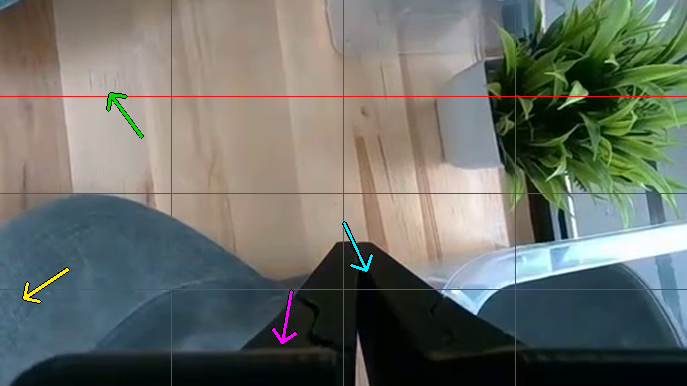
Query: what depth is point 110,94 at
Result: 25.0 cm
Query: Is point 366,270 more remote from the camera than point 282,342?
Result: yes
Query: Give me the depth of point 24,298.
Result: 19.4 cm
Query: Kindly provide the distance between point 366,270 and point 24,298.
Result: 19.0 cm
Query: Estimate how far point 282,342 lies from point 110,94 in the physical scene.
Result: 24.5 cm
